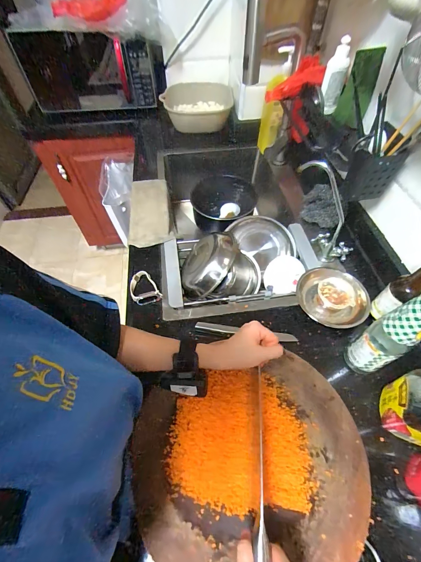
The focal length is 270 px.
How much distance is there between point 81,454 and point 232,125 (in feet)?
3.47

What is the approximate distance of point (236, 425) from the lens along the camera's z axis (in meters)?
0.41

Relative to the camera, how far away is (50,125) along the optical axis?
114.5 centimetres

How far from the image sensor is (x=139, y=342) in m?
0.37

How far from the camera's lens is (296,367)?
0.47 m

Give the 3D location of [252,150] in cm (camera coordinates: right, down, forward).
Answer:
(14.4, -44.8, 91.7)

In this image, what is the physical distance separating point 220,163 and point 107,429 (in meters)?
0.91

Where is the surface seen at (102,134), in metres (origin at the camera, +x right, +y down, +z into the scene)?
(-0.446, -0.600, 1.093)

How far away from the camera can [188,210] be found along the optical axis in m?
1.06

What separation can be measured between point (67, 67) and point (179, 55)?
0.44 m

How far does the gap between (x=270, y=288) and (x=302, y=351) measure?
0.550ft

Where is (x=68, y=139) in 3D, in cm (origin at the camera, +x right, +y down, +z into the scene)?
(-61.5, -61.0, 114.5)

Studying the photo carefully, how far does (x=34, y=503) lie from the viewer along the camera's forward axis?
18.4cm

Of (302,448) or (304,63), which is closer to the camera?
(302,448)

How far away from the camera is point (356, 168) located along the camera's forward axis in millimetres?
541

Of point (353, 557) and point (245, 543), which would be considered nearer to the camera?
point (245, 543)

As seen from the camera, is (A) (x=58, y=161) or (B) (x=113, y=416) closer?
(B) (x=113, y=416)

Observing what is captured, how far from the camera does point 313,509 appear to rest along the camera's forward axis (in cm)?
35.8

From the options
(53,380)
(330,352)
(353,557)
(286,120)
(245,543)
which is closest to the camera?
(53,380)

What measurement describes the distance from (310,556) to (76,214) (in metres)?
1.61

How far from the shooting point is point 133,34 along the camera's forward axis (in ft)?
2.87

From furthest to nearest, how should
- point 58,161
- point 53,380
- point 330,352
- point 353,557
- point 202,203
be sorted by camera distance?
point 58,161 → point 202,203 → point 330,352 → point 353,557 → point 53,380

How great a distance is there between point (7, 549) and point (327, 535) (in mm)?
367
